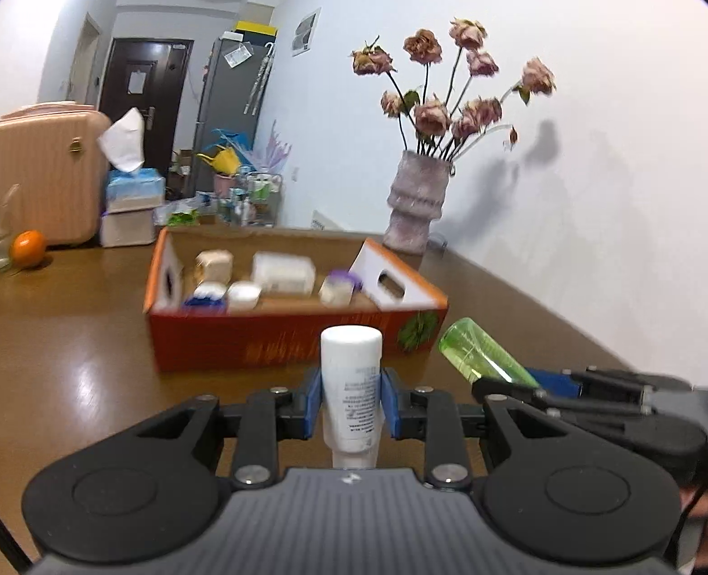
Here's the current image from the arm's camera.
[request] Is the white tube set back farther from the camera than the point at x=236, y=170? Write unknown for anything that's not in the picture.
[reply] no
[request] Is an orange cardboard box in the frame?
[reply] yes
